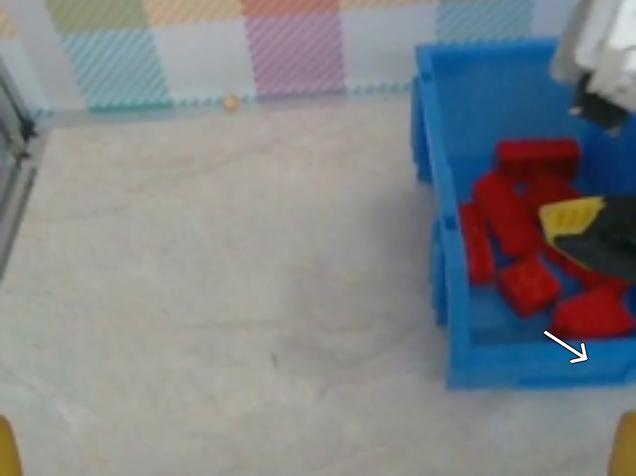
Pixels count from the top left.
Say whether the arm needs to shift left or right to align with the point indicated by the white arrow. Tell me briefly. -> Right, that's it.
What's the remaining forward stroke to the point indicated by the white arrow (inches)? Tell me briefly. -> Estimated 10.0 inches.
